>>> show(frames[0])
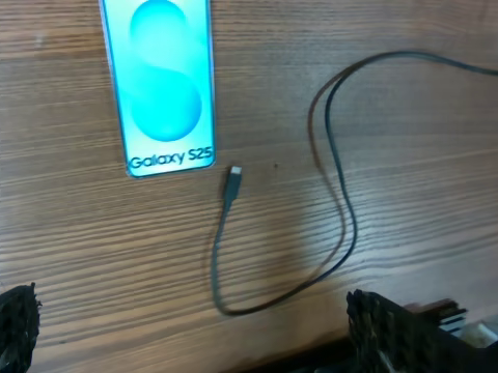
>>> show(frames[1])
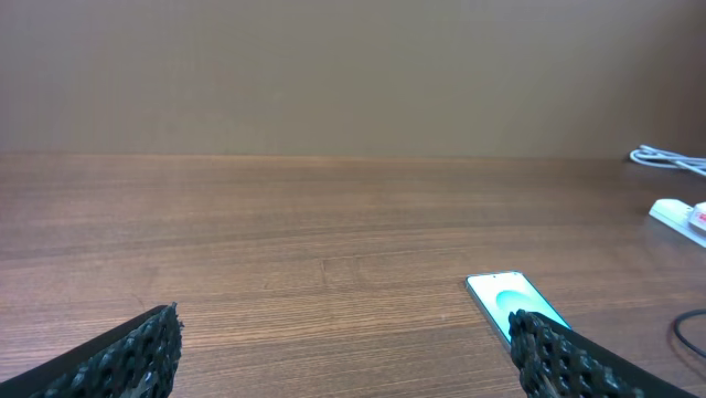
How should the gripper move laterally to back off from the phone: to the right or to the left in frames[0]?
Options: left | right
right
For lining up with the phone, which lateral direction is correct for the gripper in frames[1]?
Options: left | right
right
